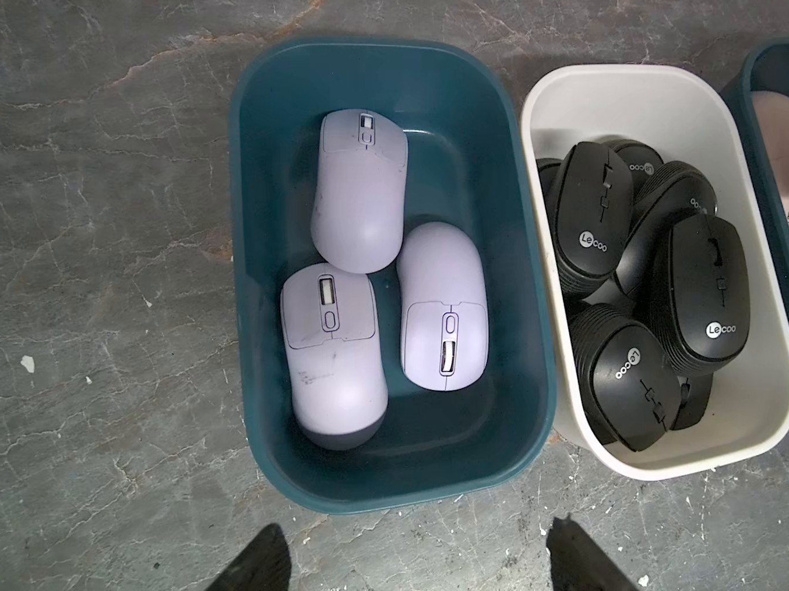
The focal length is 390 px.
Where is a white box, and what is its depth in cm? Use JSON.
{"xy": [657, 106], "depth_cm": 28.9}
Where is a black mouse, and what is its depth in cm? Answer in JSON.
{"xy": [587, 198], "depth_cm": 24.9}
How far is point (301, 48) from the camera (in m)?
0.222
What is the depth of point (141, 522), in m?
0.232
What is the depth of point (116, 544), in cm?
22.8
